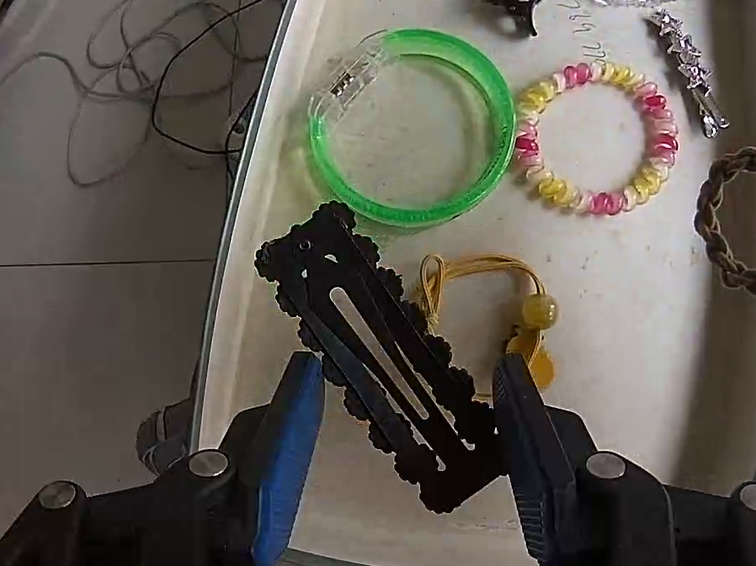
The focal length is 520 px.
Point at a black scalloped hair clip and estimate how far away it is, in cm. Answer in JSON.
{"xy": [320, 256], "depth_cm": 12.8}
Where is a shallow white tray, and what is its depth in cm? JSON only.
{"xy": [671, 366], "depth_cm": 19.2}
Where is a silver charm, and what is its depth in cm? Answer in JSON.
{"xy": [680, 47], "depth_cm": 20.6}
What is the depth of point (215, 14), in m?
0.827
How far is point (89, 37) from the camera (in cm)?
80.7
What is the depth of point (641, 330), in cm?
19.4
